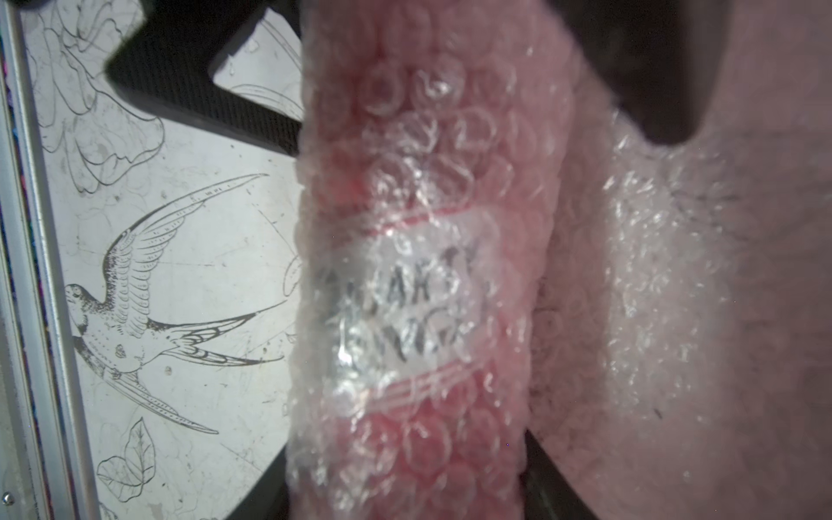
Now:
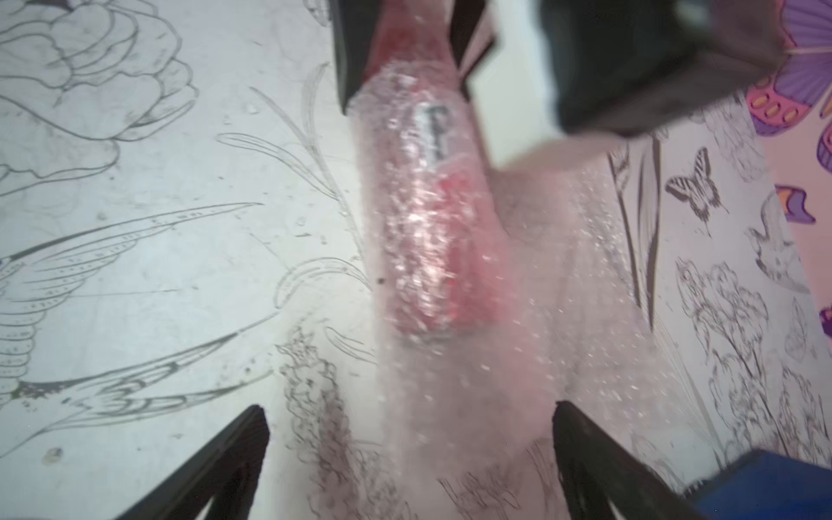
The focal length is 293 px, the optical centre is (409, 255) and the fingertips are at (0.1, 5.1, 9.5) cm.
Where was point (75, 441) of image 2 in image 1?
[175, 366]
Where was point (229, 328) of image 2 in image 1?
[250, 307]
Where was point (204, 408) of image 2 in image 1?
[238, 371]
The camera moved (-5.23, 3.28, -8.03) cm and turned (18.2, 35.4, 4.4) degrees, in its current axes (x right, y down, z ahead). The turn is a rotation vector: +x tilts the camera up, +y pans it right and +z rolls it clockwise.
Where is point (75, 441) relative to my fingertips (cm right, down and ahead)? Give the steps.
Match in image 1: (175, 366)
Lens distortion: small
With the camera's turn undone = (175, 366) rotated by (-18.2, -35.4, -4.4) degrees = (-1246, 1203)
Disparity in x = -1246 - 75 = -1321 px
Pixels from centre = -1246 - 409 = -1655 px
Depth = (focal length × move right - pixels from centre × move ahead) / disparity = (293 × (-5.23) - (-1655) × (-8.03)) / (-1321) = (-1532.39 - 13289.65) / (-1321) = -14822.04 / (-1321) = 11.2 cm
Right of the camera ≈ -12.8 cm
Down from the camera ≈ 6.7 cm
Offset = (right, down, depth) - fingertips = (-12.8, 6.7, 11.2) - (0.1, 5.1, 9.5) = (-12.9, 1.6, 1.7) cm
If I closed now, would that point be between the fingertips? no
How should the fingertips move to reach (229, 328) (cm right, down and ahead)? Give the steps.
Match in image 1: (250, 307)
Lens distortion: small
With the camera's turn undone = (250, 307) rotated by (-18.2, -35.4, -4.4) degrees = (-292, 595)
Disparity in x = -292 - 229 = -521 px
Pixels from centre = -292 - 409 = -701 px
Depth = (focal length × move right - pixels from centre × move ahead) / disparity = (293 × (-5.23) - (-701) × (-8.03)) / (-521) = (-1532.39 - 5629.03) / (-521) = -7161.42 / (-521) = 13.7 cm
Right of the camera ≈ -8.5 cm
Down from the camera ≈ 3.2 cm
Offset = (right, down, depth) - fingertips = (-8.5, 3.2, 13.7) - (0.1, 5.1, 9.5) = (-8.6, -1.9, 4.2) cm
If I closed now, would that point be between the fingertips? no
